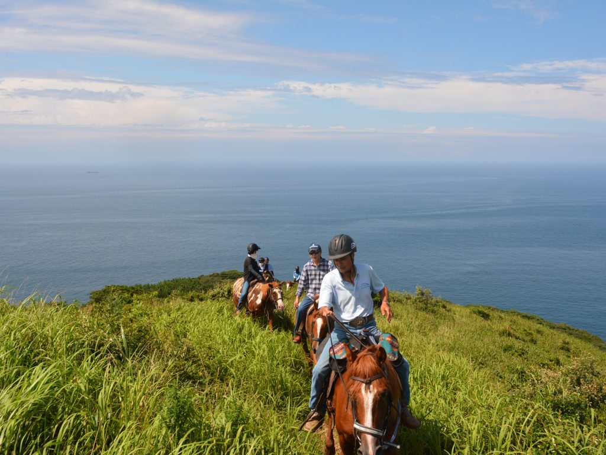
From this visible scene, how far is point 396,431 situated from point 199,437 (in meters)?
2.26

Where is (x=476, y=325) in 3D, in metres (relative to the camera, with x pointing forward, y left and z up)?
(20.52, -9.00, -5.09)

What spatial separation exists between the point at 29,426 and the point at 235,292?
33.1 ft

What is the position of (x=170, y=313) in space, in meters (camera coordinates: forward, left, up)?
(10.76, 3.62, -2.35)

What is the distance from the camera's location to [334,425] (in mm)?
5621

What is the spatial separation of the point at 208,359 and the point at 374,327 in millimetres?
3310

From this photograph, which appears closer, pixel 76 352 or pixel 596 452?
pixel 596 452

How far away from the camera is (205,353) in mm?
7430

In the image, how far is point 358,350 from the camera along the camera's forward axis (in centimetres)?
507

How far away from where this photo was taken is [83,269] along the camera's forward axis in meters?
64.8

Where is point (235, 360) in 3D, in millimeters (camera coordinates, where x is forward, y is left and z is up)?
(7543, 1283, -2539)

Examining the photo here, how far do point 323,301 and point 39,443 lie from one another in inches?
141

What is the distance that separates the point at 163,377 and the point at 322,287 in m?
2.72

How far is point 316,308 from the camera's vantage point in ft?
28.0

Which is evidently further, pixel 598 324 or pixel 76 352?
pixel 598 324

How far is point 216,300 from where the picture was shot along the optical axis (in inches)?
609

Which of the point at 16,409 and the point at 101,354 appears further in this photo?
the point at 101,354

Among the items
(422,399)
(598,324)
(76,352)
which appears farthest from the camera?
(598,324)

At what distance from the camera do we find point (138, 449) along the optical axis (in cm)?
400

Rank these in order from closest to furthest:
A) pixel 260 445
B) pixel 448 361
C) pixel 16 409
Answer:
pixel 16 409 → pixel 260 445 → pixel 448 361

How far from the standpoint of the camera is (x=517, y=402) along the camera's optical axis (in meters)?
6.29

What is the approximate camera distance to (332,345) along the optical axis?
18.2 ft

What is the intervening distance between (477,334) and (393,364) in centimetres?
1398
